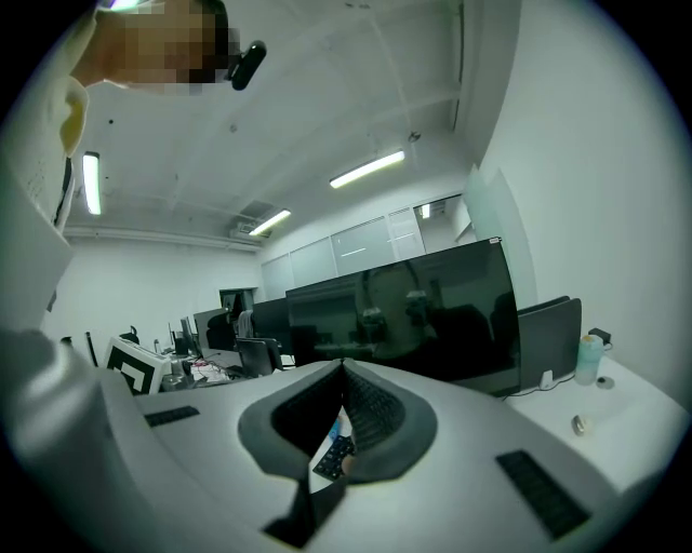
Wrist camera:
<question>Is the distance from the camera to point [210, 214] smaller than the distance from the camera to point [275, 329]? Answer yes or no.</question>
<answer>no</answer>
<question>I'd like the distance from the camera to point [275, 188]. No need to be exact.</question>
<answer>10 ft</answer>
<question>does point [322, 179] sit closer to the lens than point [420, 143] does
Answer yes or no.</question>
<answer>no</answer>
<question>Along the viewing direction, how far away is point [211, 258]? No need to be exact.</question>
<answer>10 ft</answer>
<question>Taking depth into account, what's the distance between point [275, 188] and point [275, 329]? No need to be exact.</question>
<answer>10 ft</answer>
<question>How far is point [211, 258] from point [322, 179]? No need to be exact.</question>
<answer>10 ft</answer>
